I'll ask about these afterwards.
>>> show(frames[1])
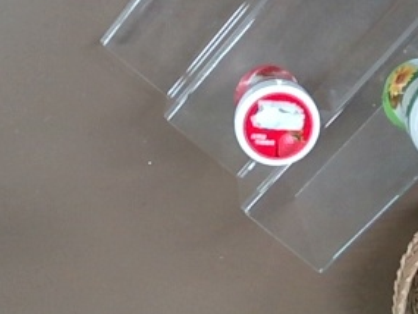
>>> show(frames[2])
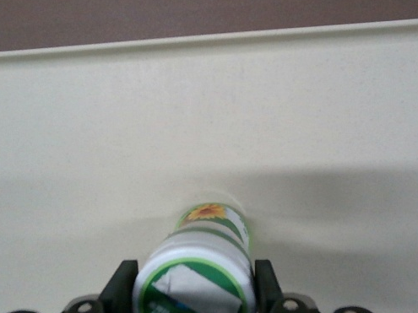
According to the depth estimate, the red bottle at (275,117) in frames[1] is 36.2 centimeters from the camera.
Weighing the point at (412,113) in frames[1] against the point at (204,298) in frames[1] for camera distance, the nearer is the point at (412,113) in frames[1].
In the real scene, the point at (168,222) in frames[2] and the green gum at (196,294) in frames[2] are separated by 9.3 centimeters, point to point.
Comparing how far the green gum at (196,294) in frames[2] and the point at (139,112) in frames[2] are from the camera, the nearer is the green gum at (196,294) in frames[2].
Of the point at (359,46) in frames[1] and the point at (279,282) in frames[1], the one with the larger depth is the point at (279,282) in frames[1].
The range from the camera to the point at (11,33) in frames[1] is 51.7 centimeters.
